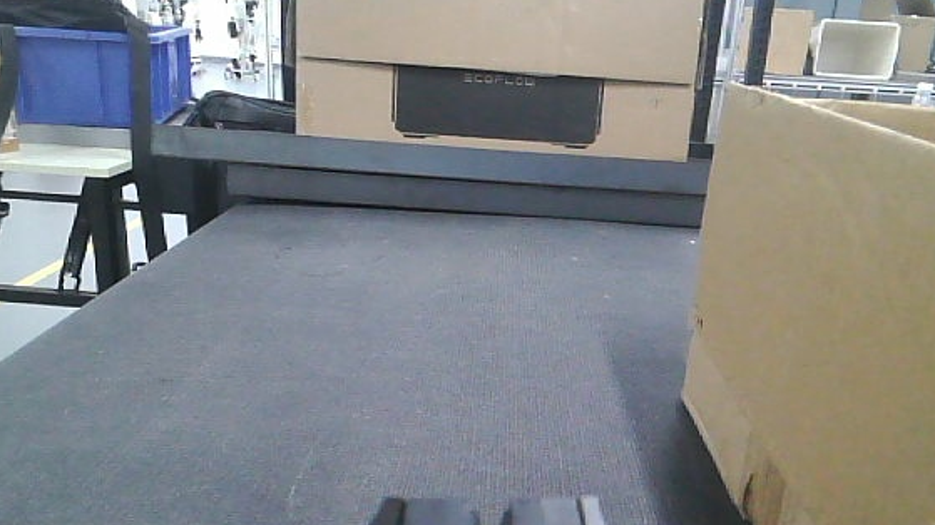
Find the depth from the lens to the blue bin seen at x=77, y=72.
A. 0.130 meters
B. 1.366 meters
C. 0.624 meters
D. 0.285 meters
B. 1.366 meters
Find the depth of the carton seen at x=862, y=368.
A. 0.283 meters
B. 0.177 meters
A. 0.283 meters
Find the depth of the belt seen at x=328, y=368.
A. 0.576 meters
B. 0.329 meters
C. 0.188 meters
A. 0.576 meters
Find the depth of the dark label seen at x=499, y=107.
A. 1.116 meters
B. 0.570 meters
A. 1.116 meters
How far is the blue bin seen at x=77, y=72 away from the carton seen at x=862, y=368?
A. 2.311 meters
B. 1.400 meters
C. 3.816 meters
B. 1.400 meters
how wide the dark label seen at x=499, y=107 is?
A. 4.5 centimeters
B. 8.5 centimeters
B. 8.5 centimeters
